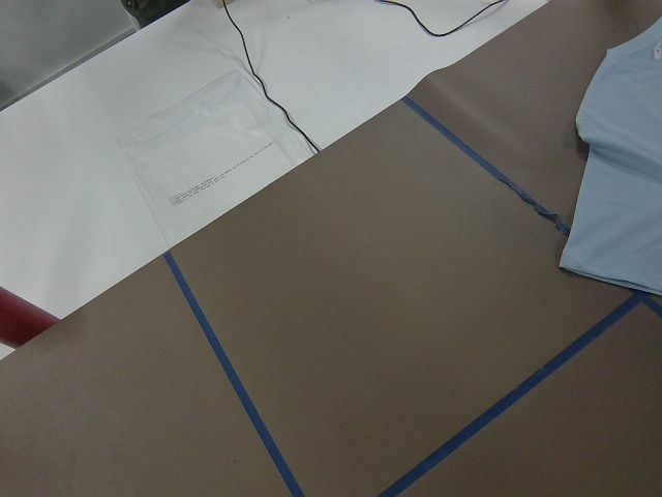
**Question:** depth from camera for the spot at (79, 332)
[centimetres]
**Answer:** Approx. 61.0 cm

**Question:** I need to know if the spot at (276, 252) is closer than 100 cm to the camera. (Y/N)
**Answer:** Y

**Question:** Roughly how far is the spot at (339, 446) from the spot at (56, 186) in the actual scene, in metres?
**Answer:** Approx. 0.743 m

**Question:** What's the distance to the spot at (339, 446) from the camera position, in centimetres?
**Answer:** Approx. 48.5 cm

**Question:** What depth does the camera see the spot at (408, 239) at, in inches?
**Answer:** Approx. 23.0 in

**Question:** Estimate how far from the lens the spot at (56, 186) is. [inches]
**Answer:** Approx. 35.6 in

